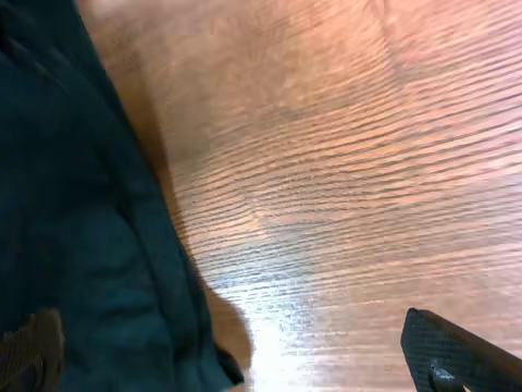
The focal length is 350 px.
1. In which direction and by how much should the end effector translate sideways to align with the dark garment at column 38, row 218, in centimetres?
Left by 12.0 cm.
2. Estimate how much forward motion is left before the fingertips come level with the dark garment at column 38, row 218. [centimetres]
11.0 cm.
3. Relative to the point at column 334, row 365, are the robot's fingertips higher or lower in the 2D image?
Higher.
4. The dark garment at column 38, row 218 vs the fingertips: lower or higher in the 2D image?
Higher.
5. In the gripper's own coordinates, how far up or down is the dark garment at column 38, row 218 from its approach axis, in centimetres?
Down by 2.7 cm.
